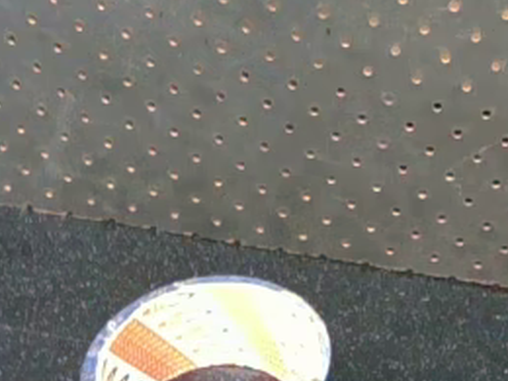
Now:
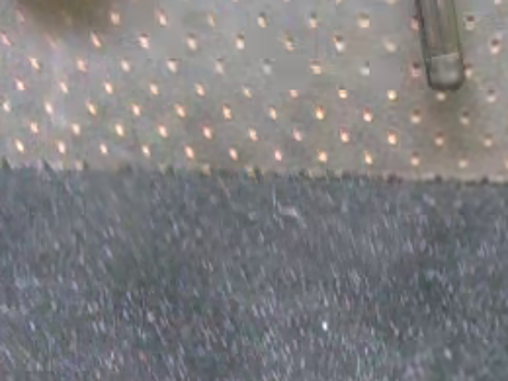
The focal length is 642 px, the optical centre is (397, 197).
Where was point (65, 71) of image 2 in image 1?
[69, 123]
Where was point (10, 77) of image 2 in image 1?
[13, 121]
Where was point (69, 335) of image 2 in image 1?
out of view
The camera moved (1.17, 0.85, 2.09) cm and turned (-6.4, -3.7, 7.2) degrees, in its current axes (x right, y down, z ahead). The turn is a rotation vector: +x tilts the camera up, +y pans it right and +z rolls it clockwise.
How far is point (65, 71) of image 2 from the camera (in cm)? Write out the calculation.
Same point in image 1: (69, 123)
Lens distortion: small
Corrected for the turn = (69, 123) rotated by (6.4, 3.7, -7.2) degrees = (104, 92)
Parallax in x = 104 − 65 = 39 px
Pixels from centre = 104 − 397 = -293 px
Depth = (focal length × move right − pixels from centre × move ahead) ÷ parallax = (642 × 1.17 − (-293) × 2.09) ÷ 39 = (751.14 − (-612.37)) ÷ 39 = 1363.51 ÷ 39 = 35.0 cm
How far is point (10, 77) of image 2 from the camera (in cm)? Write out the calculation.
Same point in image 1: (13, 121)
Lens distortion: small
Corrected for the turn = (13, 121) rotated by (6.4, 3.7, -7.2) degrees = (51, 97)
Parallax in x = 51 − 10 = 41 px
Pixels from centre = 51 − 397 = -346 px
Depth = (focal length × move right − pixels from centre × move ahead) ÷ parallax = (642 × 1.17 − (-346) × 2.09) ÷ 41 = (751.14 − (-723.14)) ÷ 41 = 1474.28 ÷ 41 = 36.0 cm
